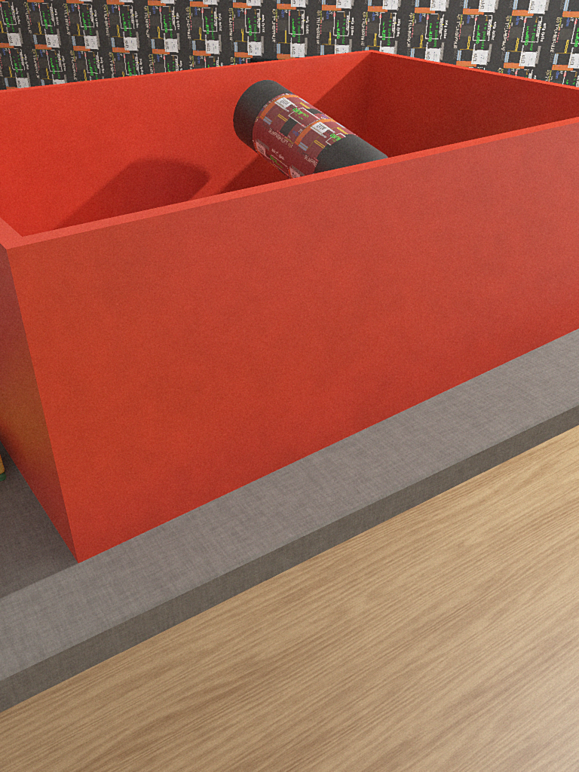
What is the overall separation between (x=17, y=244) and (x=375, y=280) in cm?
25.7

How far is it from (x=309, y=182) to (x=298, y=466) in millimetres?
220

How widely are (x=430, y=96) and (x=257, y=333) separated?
0.526 metres

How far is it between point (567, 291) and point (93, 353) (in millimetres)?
489

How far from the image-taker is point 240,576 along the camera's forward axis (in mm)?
467

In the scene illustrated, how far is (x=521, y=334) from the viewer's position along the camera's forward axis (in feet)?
2.201

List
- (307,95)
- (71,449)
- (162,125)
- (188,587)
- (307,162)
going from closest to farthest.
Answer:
(71,449) → (188,587) → (307,162) → (162,125) → (307,95)

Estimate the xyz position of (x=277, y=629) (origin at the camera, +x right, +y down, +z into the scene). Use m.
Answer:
(-0.023, 0.482, 1.383)

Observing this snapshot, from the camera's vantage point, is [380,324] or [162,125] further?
[162,125]

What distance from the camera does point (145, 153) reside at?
0.773m

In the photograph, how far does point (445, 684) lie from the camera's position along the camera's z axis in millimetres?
1284

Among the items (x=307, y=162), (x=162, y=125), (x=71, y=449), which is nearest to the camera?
(x=71, y=449)

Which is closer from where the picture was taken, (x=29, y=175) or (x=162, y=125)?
(x=29, y=175)

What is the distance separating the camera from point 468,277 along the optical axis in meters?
0.578

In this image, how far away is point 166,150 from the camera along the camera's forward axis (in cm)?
78.6

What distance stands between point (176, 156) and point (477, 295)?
398 millimetres

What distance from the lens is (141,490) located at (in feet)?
1.526

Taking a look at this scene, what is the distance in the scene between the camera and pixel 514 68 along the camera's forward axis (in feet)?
10.456

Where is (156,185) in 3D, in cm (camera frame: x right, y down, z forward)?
(-15.2, -22.9, 79.9)

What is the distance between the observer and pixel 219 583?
45.9 cm

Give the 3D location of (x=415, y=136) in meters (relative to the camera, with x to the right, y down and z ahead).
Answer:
(0.158, -0.315, 0.880)

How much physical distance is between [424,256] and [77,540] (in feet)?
1.056
